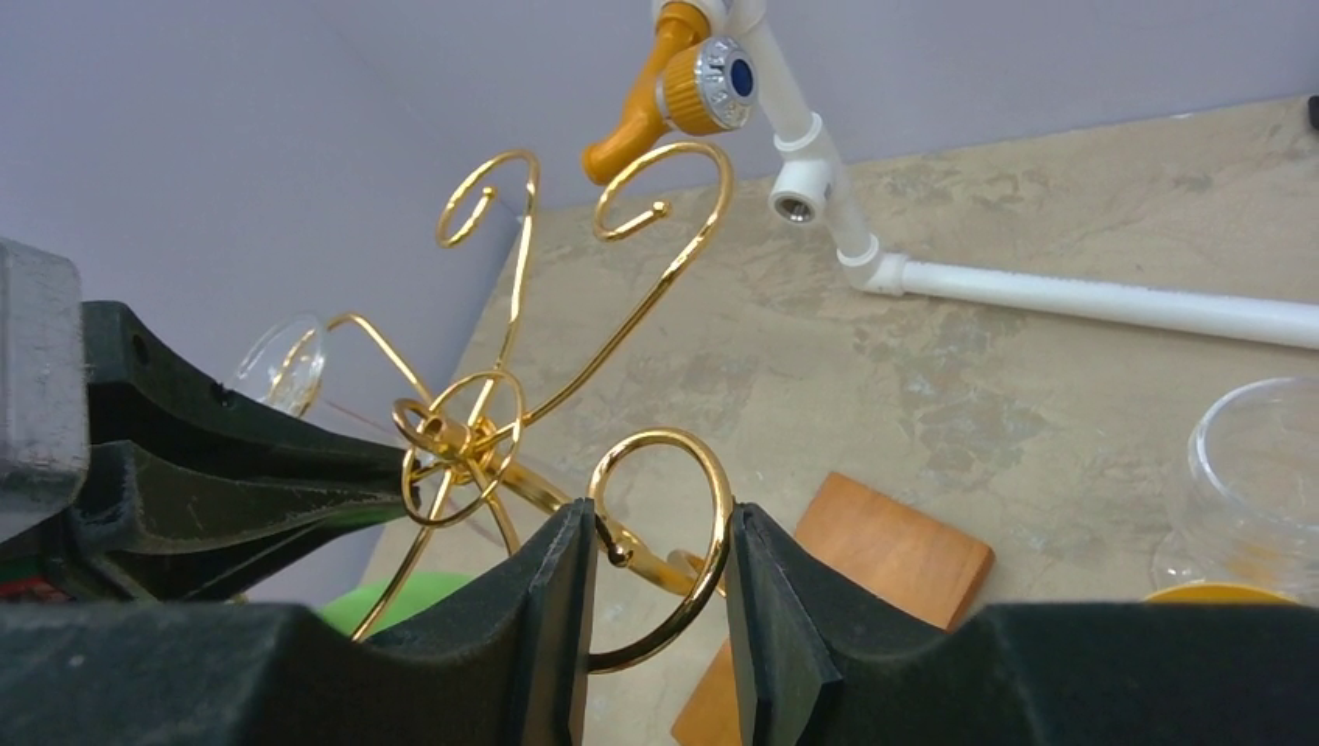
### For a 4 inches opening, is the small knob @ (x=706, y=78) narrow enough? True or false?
True

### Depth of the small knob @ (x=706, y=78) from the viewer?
275 millimetres

